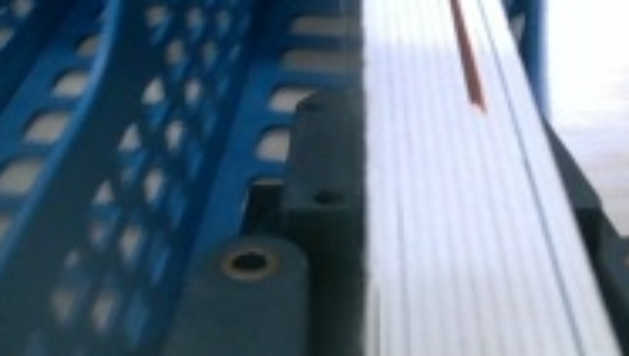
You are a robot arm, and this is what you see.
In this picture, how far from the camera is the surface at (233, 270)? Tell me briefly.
I'd say 76 millimeters.
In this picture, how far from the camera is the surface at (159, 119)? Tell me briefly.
I'd say 177 millimeters.
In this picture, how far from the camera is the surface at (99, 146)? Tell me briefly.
I'd say 141 millimeters.
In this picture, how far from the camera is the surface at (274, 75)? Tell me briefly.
I'd say 271 millimeters.
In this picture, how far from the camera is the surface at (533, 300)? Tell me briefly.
I'd say 62 millimeters.
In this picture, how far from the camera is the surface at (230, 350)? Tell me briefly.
I'd say 64 millimeters.
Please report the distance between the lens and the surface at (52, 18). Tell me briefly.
I'd estimate 291 millimeters.
